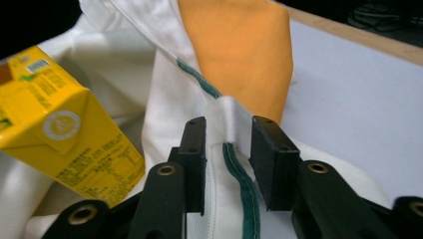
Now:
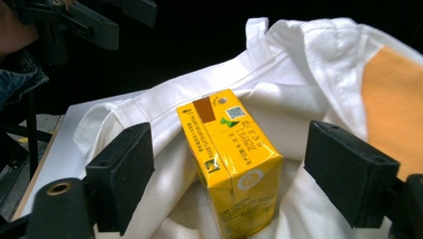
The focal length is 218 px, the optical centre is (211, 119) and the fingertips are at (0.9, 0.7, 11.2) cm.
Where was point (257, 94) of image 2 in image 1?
[81, 46]
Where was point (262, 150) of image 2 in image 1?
[65, 90]
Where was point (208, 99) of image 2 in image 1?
[6, 63]
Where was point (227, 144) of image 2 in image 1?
[23, 97]
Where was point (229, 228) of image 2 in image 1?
[91, 190]
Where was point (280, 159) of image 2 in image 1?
[87, 92]
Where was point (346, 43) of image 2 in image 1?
out of view
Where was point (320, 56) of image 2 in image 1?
out of view
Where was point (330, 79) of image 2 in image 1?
[140, 9]
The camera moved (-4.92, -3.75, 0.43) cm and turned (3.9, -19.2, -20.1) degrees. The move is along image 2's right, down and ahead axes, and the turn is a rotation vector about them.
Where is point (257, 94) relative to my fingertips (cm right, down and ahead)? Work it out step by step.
Same point in image 1: (81, 46)
Lens distortion: small
Corrected for the turn = (81, 46) rotated by (-3.9, 19.2, 20.1) degrees = (192, 46)
Disparity in x = 192 - 257 = -65 px
Pixels from centre = 192 - 211 = -19 px
Depth = (focal length * move right - pixels from centre * move ahead) / disparity = (218 * (-4.92) - (-19) * 0.43) / (-65) = (-1072.56 - (-8.17)) / (-65) = -1064.39 / (-65) = 16.4 cm
Right of the camera = (x - centre x) * depth / focal length = (257 - 211) * 16.4 / 218 = 3.5 cm
Down from the camera = (y - centre y) * depth / focal length = (94 - 119) * 16.4 / 218 = -1.9 cm
From the fingertips = (right, down, depth) - fingertips = (3.5, -1.9, 16.4) - (0.9, 0.7, 11.2) = (2.6, -2.6, 5.2) cm
Would closing now pinch that exact spot? no
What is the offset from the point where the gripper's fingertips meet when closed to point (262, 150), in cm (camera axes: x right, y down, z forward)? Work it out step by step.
Same point in image 1: (65, 90)
Lens distortion: small
Corrected for the turn = (65, 90) rotated by (-3.9, 19.2, 20.1) degrees = (167, 78)
Disparity in x = 167 - 262 = -95 px
Pixels from centre = 167 - 211 = -44 px
Depth = (focal length * move right - pixels from centre * move ahead) / disparity = (218 * (-4.92) - (-44) * 0.43) / (-95) = (-1072.56 - (-18.92)) / (-95) = -1053.64 / (-95) = 11.1 cm
Right of the camera = (x - centre x) * depth / focal length = (262 - 211) * 11.1 / 218 = 2.6 cm
Down from the camera = (y - centre y) * depth / focal length = (150 - 119) * 11.1 / 218 = 1.6 cm
From the fingertips = (right, down, depth) - fingertips = (2.6, 1.6, 11.1) - (0.9, 0.7, 11.2) = (1.7, 0.9, -0.1) cm
Would closing now pinch that exact spot? yes
